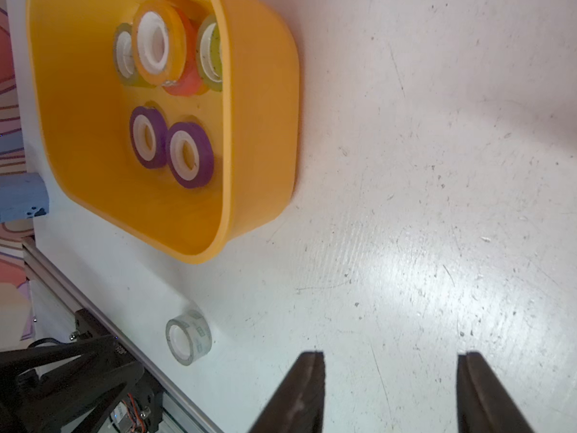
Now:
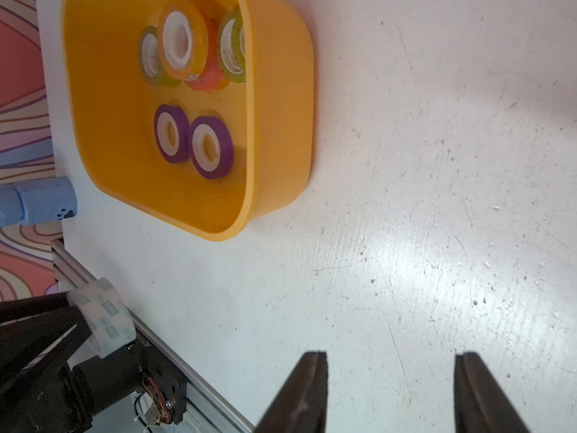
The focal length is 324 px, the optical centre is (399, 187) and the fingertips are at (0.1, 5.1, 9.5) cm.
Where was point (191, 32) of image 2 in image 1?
[168, 34]
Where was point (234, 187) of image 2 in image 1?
[213, 198]
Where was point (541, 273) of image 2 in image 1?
[530, 309]
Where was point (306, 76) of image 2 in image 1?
[290, 88]
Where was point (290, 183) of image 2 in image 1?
[272, 199]
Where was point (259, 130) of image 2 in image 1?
[237, 144]
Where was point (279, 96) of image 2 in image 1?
[259, 113]
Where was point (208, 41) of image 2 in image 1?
[186, 44]
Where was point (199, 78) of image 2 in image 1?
[177, 84]
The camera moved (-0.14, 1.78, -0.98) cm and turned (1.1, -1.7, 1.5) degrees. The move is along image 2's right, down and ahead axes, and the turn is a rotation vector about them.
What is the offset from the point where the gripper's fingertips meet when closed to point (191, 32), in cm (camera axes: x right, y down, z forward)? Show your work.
In image 1: (168, 34)
Lens distortion: small
With the camera's turn undone = (168, 34) rotated by (-1.1, 1.7, -1.5) degrees = (180, 50)
Shift in y = 50 - 32 = 18 px
Pixels from centre = 50 - 187 = -137 px
Depth = (focal length × move down - pixels from centre × move ahead) / shift = (324 × 1.78 - (-137) × (-0.98)) / 18 = (576.72 - 134.26) / 18 = 442.46 / 18 = 24.6 cm
Right of the camera ≈ -15.8 cm
Down from the camera ≈ -11.0 cm
From the fingertips = (right, down, depth) - fingertips = (-15.8, -11.0, 24.6) - (0.1, 5.1, 9.5) = (-15.9, -16.1, 15.1) cm
Between the fingers? no
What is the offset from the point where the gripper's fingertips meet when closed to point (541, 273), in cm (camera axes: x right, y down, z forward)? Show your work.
In image 1: (530, 309)
Lens distortion: small
With the camera's turn undone = (530, 309) rotated by (-1.1, 1.7, -1.5) degrees = (546, 314)
Shift in y = 314 - 273 = 41 px
Pixels from centre = 314 - 187 = 127 px
Depth = (focal length × move down - pixels from centre × move ahead) / shift = (324 × 1.78 - 127 × (-0.98)) / 41 = (576.72 - (-124.46)) / 41 = 701.18 / 41 = 17.1 cm
Right of the camera ≈ 7.5 cm
Down from the camera ≈ 4.2 cm
From the fingertips = (right, down, depth) - fingertips = (7.5, 4.2, 17.1) - (0.1, 5.1, 9.5) = (7.4, -0.9, 7.6) cm
Between the fingers? no
